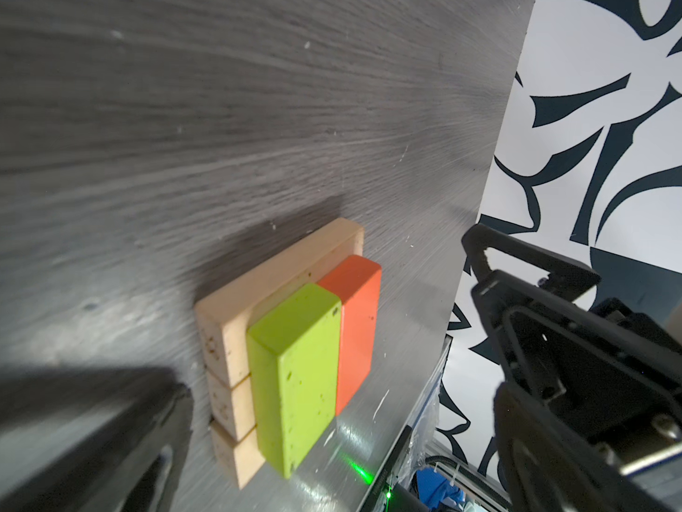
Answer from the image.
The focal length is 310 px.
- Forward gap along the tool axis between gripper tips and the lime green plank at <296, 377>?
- Estimated 0.5 cm.
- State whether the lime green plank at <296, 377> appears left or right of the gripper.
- left
